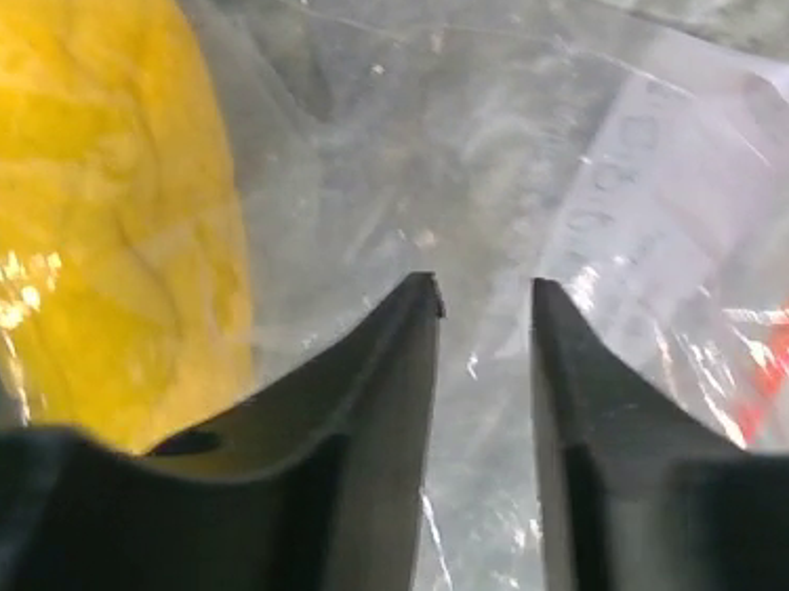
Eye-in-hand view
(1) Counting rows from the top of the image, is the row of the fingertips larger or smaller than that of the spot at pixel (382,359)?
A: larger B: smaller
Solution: B
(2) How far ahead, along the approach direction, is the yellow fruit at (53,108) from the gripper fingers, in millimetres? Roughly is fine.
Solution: 7 mm
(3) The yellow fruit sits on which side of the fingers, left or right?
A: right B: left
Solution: B
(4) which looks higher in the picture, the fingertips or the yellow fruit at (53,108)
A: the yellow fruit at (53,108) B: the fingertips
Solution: A
